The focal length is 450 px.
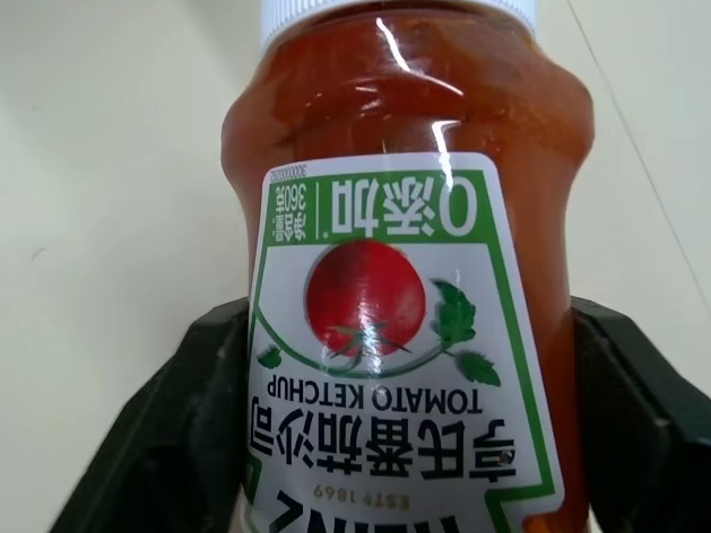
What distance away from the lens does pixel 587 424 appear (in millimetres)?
69

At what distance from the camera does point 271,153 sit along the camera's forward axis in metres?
0.069

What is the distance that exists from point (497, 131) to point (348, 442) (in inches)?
1.88

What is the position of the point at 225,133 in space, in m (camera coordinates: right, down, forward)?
(-0.023, -0.023, 0.077)

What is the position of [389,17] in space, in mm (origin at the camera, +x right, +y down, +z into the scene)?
(5, -36, 63)

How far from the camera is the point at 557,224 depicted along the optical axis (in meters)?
0.069

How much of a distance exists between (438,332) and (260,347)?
2.7 centimetres

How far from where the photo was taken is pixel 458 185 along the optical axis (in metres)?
0.062

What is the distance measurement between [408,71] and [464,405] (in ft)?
0.153

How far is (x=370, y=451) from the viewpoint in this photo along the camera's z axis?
0.061m

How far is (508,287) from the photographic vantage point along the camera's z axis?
0.062 metres

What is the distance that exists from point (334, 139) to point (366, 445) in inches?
1.70

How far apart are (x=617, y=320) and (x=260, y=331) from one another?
0.189 ft

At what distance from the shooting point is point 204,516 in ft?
0.201

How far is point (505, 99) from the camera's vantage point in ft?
0.205

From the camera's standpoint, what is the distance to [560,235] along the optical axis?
0.070 metres

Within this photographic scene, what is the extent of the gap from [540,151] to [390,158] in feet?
0.074

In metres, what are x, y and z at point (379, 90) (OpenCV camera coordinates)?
(0.003, -0.024, 0.062)
